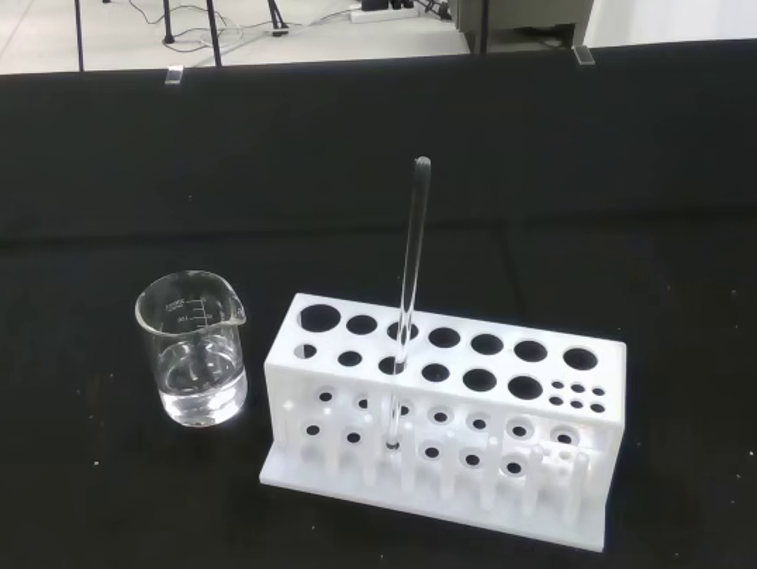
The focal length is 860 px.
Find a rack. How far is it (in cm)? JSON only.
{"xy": [448, 409], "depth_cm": 54.3}
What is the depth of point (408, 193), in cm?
84.7
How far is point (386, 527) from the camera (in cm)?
56.6
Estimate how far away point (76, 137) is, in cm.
94.0
